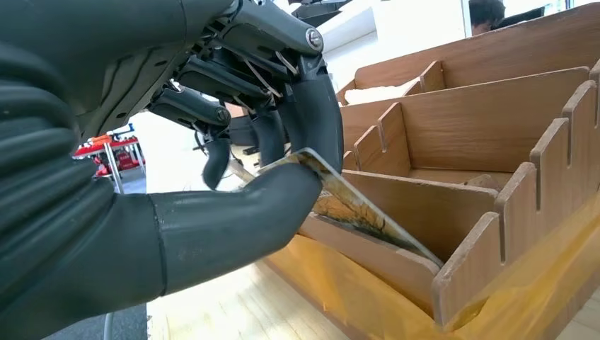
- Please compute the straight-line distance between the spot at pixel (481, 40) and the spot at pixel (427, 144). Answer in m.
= 0.07
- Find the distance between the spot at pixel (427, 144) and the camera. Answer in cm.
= 20
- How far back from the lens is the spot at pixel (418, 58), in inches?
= 9
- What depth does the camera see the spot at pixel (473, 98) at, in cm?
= 16
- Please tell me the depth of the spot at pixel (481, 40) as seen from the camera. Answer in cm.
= 19
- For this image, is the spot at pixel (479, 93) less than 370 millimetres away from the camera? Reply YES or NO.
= YES
